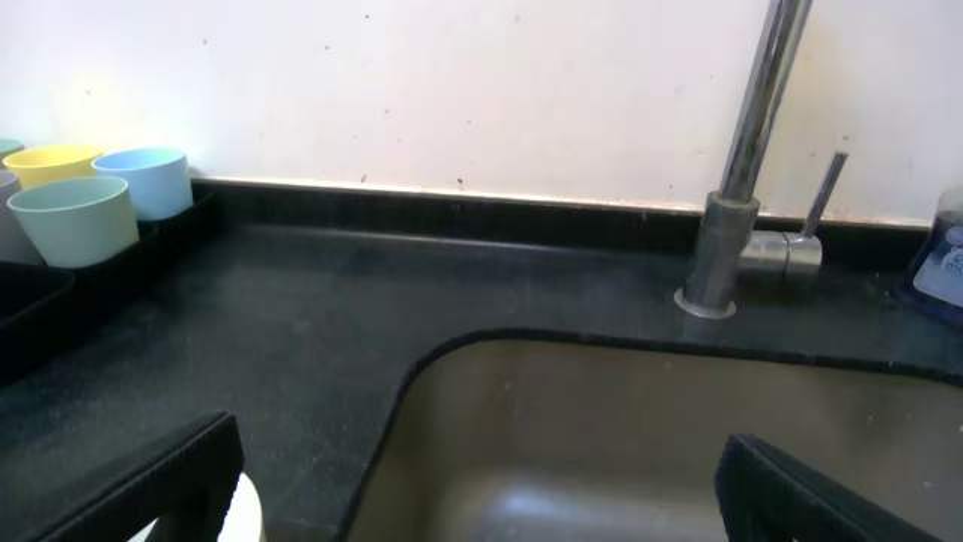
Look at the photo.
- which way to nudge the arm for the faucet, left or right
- right
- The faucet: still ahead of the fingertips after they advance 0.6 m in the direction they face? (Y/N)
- N
